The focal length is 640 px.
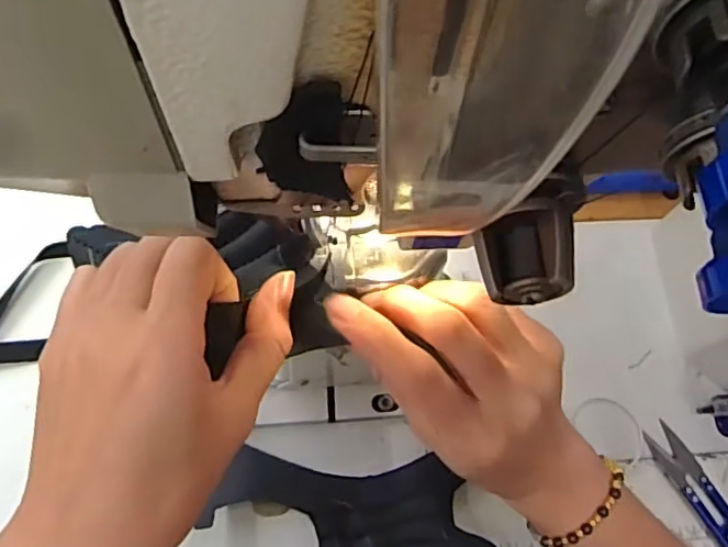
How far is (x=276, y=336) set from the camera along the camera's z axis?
0.235 m

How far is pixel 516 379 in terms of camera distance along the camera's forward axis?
241 millimetres

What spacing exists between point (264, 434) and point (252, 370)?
20.1cm

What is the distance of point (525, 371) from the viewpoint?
244 mm

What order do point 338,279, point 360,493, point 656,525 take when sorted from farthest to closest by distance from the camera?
point 360,493, point 656,525, point 338,279

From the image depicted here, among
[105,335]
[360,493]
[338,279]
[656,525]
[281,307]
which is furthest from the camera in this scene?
[360,493]

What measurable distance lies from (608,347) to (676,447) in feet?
0.267

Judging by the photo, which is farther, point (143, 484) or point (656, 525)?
point (656, 525)

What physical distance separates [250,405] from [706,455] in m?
0.363

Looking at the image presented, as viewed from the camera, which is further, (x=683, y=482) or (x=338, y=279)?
(x=683, y=482)

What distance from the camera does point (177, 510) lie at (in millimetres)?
214

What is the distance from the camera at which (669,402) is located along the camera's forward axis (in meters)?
0.454

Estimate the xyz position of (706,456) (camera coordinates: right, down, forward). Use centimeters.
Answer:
(24.1, 12.9, 44.1)

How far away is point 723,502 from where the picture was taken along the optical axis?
1.373ft

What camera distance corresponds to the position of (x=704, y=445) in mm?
444

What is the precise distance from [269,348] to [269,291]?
0.075 ft

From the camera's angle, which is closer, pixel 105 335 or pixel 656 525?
pixel 105 335

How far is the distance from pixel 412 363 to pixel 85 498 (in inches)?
4.45

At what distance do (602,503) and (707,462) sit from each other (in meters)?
0.196

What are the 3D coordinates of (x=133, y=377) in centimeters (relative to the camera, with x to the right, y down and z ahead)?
(-7.1, 3.2, 20.1)

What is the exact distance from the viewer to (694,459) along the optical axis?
435mm

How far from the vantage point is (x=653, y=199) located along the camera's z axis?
53.3cm

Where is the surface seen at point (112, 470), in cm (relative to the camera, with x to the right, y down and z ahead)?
(-7.8, 6.2, 20.5)
